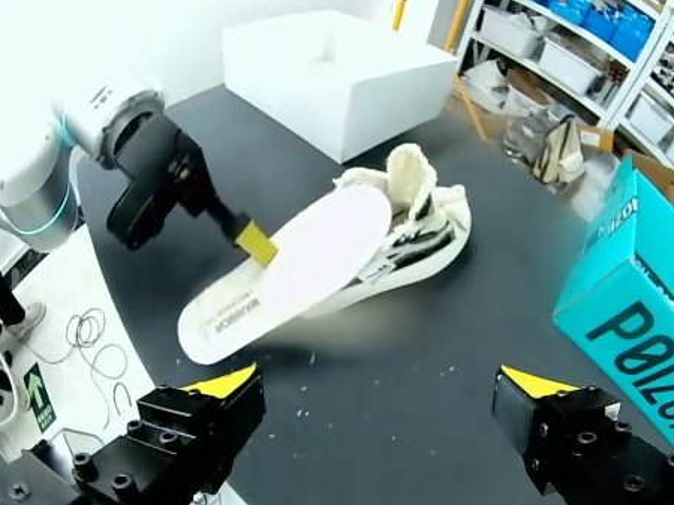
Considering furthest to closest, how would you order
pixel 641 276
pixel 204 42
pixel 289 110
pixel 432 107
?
pixel 204 42
pixel 432 107
pixel 289 110
pixel 641 276

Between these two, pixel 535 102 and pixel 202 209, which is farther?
pixel 535 102

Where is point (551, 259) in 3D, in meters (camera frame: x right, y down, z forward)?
(0.332, 0.010, 0.409)

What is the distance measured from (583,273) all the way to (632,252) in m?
0.118

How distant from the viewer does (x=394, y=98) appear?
1.487ft

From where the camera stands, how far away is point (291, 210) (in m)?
0.416

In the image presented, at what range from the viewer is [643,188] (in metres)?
0.342

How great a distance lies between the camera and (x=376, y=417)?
27.6 cm

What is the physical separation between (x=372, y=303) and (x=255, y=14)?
1.502 metres

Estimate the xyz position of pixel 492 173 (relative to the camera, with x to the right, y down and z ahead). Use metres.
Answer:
(0.278, -0.148, 0.513)

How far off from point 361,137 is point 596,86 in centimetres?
212.7

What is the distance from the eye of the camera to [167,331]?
308 millimetres

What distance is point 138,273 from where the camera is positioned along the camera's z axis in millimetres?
345

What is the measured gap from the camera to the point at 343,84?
364 millimetres

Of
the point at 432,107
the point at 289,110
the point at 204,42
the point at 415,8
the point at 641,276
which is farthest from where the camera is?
the point at 415,8

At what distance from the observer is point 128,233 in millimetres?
238

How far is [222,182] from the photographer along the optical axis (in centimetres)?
43.8

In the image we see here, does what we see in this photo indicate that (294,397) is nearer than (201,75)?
Yes

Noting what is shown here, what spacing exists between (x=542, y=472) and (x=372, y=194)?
245 millimetres

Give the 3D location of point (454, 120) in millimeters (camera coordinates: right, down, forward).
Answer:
(244, -287, 603)

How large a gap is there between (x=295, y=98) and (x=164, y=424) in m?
0.471

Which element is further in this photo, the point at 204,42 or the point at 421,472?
the point at 204,42

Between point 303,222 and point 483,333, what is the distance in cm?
24.0
